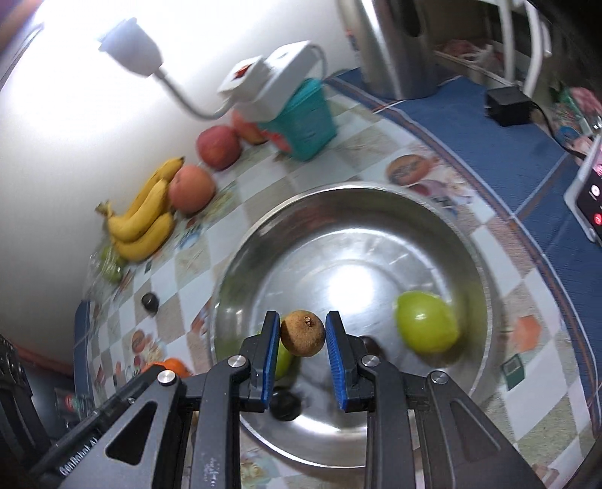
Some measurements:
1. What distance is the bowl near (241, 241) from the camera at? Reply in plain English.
Its depth is about 0.219 meters.
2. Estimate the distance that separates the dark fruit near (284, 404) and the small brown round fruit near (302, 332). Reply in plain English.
approx 0.087 meters
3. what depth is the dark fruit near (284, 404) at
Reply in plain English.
0.158 meters from the camera.
